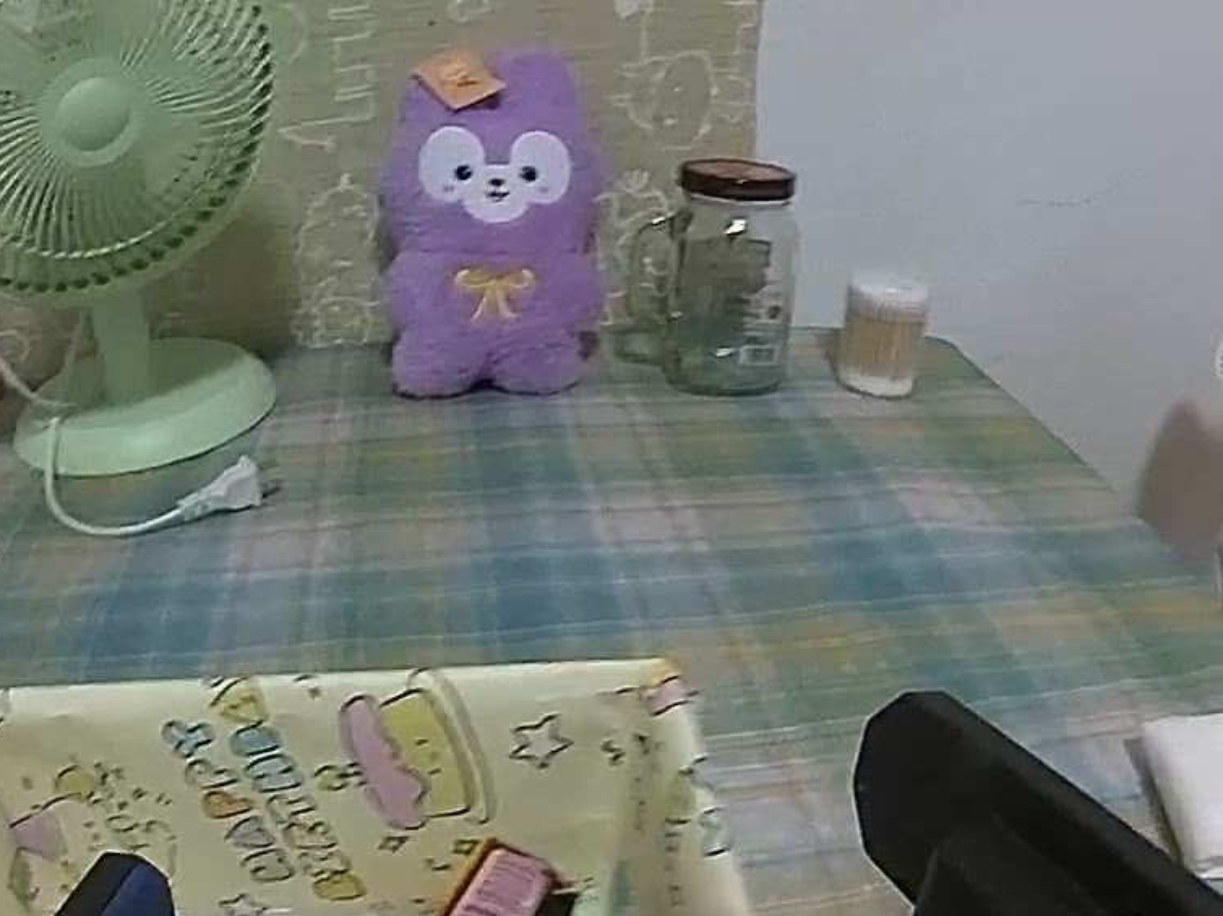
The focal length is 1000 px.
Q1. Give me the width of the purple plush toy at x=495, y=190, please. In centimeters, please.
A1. I'd say 13.0 centimeters.

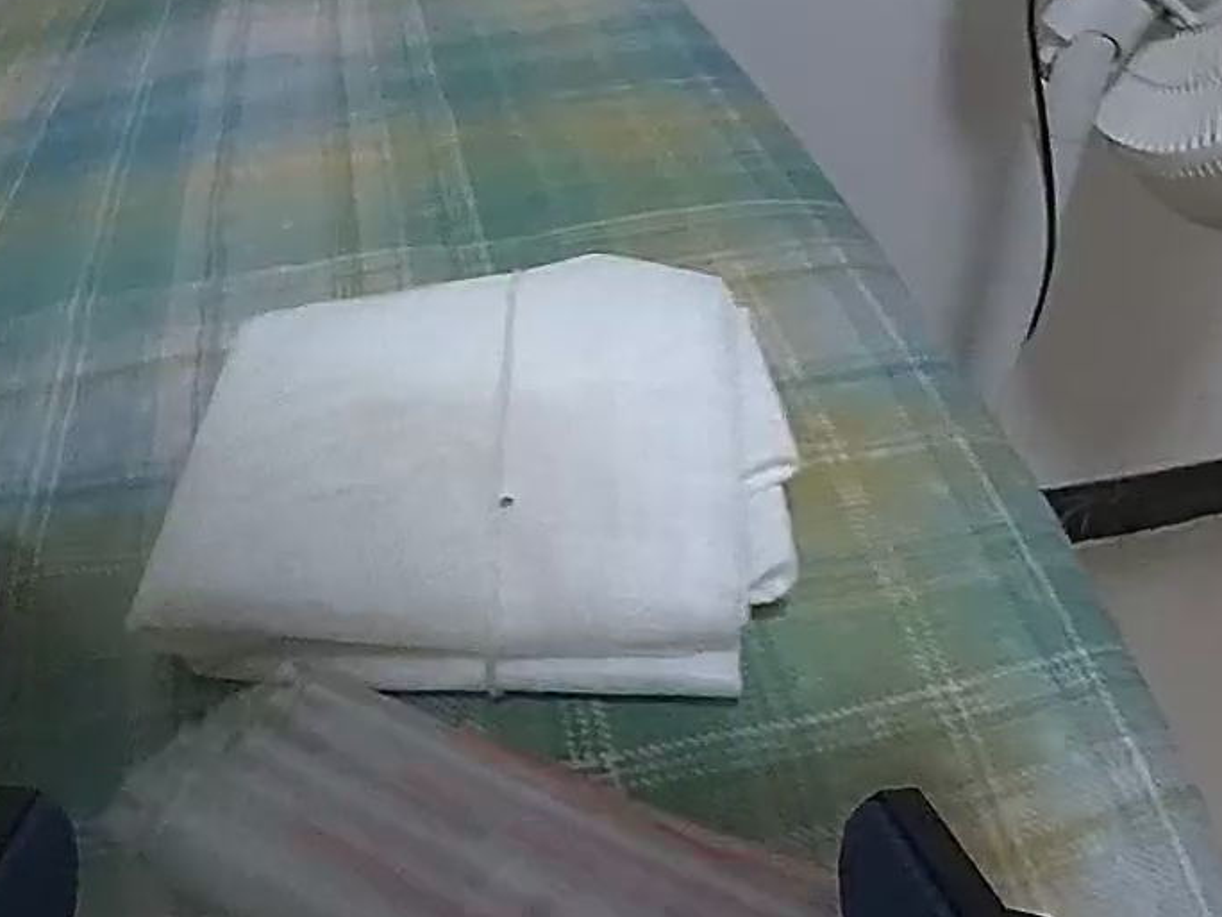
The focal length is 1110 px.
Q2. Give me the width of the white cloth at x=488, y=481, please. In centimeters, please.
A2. I'd say 9.0 centimeters.

